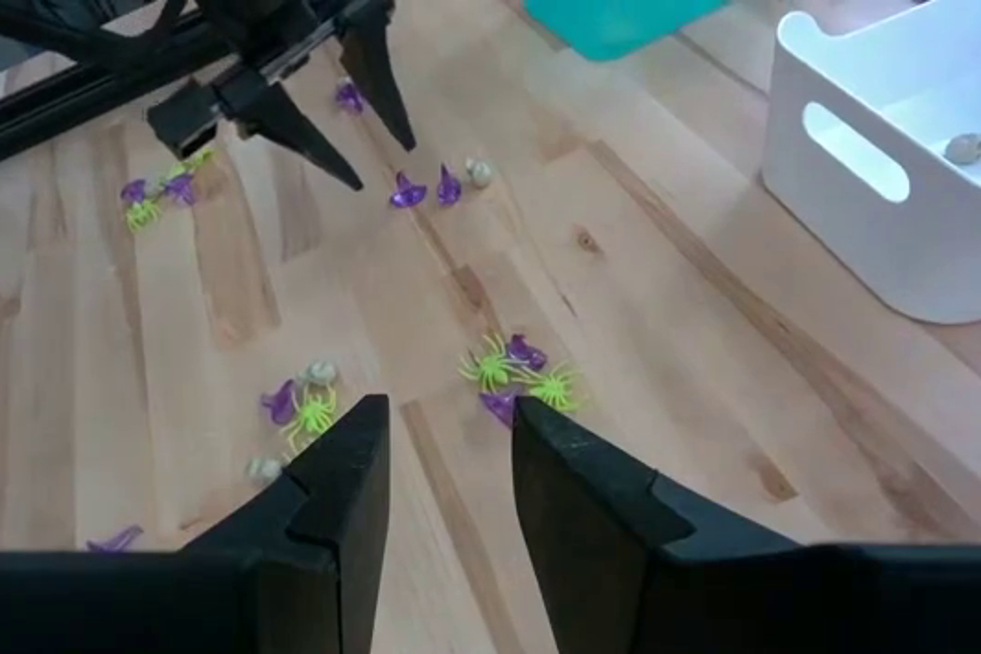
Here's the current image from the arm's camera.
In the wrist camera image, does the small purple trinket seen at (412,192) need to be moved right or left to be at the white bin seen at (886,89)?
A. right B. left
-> A.
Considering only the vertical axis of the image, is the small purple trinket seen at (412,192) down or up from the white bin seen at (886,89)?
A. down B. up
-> A.
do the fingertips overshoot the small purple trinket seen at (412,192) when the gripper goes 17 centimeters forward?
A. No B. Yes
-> A.
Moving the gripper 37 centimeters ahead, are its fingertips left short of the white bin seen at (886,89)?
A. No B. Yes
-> A.
